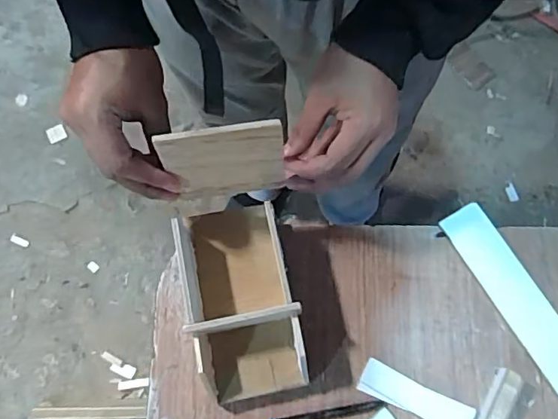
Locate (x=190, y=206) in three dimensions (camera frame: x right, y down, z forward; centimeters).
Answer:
(-22.3, -0.1, 132.4)

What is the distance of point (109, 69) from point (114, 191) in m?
0.984

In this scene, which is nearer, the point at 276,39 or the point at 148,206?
the point at 276,39

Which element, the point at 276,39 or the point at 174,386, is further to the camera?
the point at 276,39

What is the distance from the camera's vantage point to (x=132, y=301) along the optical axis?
1246 millimetres

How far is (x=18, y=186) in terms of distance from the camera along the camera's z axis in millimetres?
1338

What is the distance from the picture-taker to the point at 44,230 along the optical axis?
1.319m

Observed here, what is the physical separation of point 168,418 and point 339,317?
17.4 cm

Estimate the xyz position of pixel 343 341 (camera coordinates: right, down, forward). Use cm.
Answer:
(5.9, 12.1, 44.8)

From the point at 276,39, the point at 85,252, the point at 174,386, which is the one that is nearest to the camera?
the point at 174,386

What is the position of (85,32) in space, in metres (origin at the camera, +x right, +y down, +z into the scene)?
(-0.140, -0.127, 0.396)

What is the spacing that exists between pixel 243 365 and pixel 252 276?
77 mm

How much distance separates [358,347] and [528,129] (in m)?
1.105

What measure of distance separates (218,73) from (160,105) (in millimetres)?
223

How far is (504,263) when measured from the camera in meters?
0.462

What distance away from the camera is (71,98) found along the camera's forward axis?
1.259 feet

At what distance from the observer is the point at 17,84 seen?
142.8 cm

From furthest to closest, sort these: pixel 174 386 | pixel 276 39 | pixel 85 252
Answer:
pixel 85 252, pixel 276 39, pixel 174 386

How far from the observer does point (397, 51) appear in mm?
396

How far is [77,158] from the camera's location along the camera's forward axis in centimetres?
136.1

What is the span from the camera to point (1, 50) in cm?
146.5

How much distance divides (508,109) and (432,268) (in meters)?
1.035
